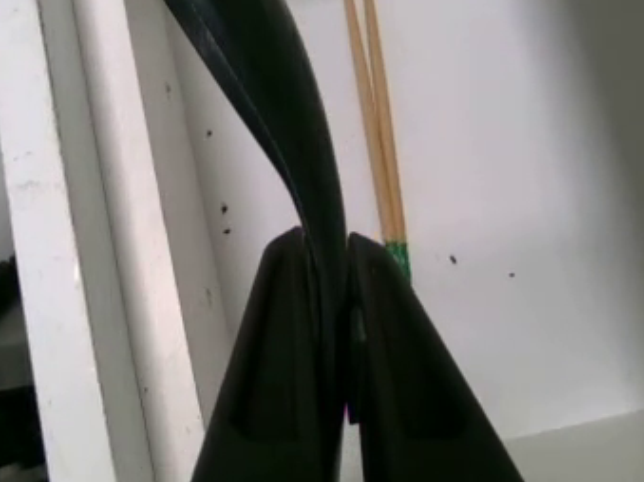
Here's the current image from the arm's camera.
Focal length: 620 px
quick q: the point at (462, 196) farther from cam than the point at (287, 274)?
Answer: yep
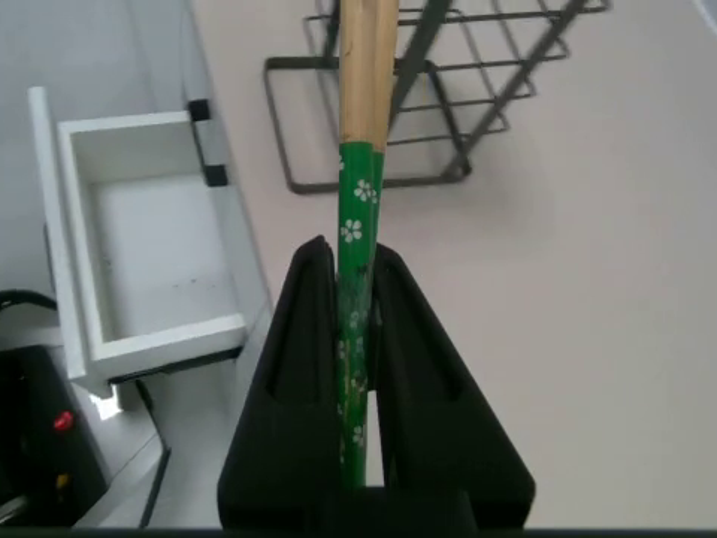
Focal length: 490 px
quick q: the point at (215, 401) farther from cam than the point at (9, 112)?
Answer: nope
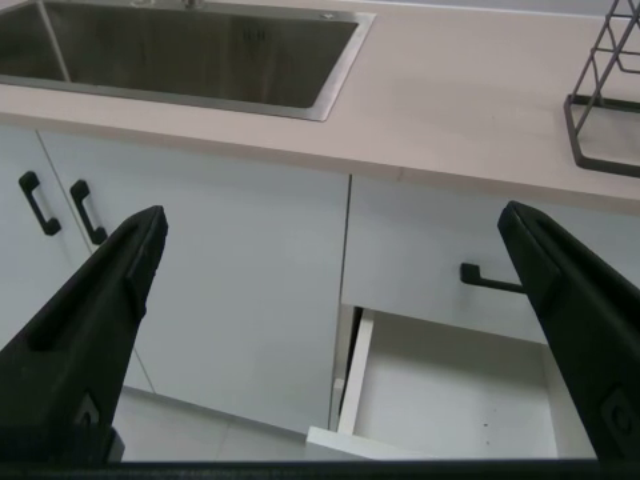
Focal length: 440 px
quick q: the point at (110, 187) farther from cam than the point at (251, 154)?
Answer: yep
